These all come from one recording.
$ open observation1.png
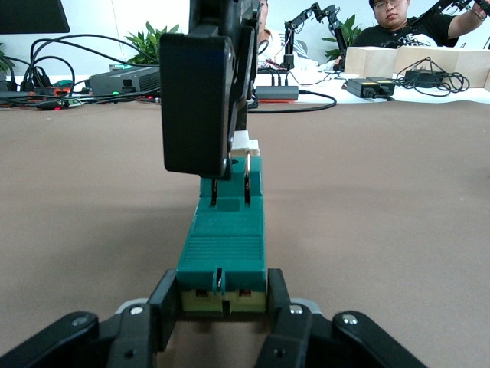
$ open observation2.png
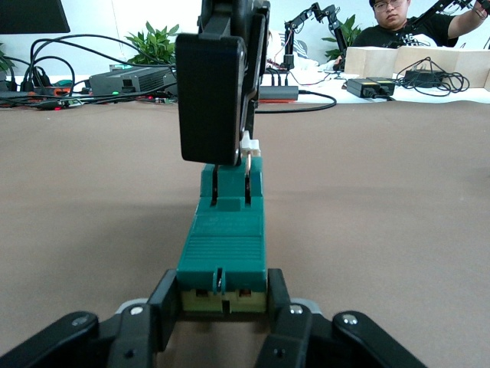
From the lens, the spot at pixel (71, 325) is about 10.3 cm away.
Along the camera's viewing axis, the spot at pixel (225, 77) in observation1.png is 12.6 cm out.
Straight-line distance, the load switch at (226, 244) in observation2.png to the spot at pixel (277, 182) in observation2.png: 14.3 cm.
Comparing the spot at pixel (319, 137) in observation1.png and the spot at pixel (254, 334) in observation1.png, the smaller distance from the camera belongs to the spot at pixel (254, 334) in observation1.png.
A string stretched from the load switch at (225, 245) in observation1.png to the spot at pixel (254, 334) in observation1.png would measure 4.4 cm.
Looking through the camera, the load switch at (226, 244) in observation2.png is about 15.5 cm away.
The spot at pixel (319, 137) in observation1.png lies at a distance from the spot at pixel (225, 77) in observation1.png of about 30.4 cm.
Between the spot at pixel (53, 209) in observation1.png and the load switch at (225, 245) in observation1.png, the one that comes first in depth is the load switch at (225, 245) in observation1.png.
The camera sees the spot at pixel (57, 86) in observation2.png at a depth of 78.0 cm.
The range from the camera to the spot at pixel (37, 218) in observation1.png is 23.8 cm.
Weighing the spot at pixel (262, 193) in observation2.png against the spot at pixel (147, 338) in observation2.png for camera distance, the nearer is the spot at pixel (147, 338) in observation2.png.
